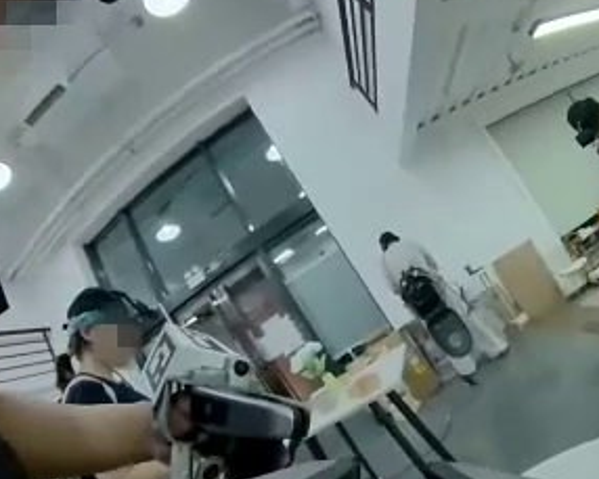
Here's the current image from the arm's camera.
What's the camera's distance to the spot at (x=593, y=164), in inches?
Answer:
Around 124.1 in.
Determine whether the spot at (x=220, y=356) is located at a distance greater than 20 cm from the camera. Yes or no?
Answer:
Yes
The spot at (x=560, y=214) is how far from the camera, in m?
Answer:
Its depth is about 3.177 m.
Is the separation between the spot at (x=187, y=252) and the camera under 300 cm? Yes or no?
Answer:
No
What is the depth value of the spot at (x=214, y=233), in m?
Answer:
It's about 4.599 m away.
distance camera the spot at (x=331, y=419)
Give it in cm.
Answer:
I'd estimate 100.6 cm.
